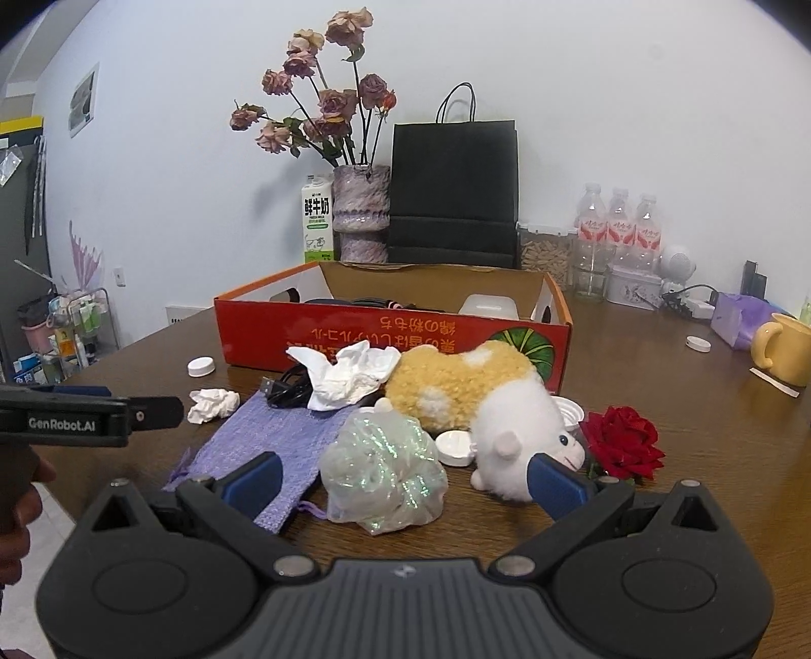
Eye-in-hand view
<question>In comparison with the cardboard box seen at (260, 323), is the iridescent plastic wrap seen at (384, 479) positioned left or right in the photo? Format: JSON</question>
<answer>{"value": "right"}</answer>
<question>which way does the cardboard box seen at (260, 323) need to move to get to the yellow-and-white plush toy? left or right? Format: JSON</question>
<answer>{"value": "right"}</answer>
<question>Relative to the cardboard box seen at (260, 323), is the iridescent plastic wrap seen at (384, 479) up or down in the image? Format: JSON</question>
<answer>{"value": "down"}</answer>
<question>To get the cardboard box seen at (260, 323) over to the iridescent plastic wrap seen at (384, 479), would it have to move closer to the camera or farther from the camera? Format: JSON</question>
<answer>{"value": "closer"}</answer>
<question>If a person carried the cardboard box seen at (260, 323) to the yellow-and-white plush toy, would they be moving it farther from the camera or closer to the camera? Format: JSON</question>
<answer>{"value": "closer"}</answer>
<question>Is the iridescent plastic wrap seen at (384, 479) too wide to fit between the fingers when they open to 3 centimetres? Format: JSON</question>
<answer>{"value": true}</answer>
